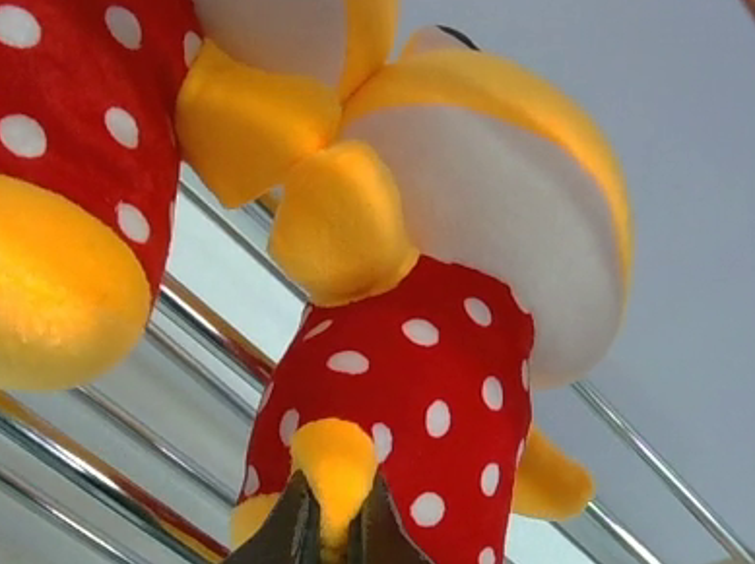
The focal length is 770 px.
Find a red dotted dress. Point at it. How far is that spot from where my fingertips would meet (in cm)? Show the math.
Where the fingertips would meet: at (348, 486), depth ≈ 14.9 cm
Red dotted dress: at (424, 361), depth ≈ 15.9 cm
Ahead = object depth - fingertip depth = 15.9 - 14.9 = 1.0 cm
Right of the fingertips ≈ 1.5 cm
Down from the fingertips ≈ -2.5 cm
Distance = √(ahead² + right² + down²) = √(1.0² + 1.5² + (-2.5)²) = 3.1 cm
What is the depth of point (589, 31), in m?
0.378
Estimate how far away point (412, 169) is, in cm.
17.3
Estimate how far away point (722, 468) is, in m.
0.578
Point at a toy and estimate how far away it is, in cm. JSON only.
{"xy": [466, 283], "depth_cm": 17.7}
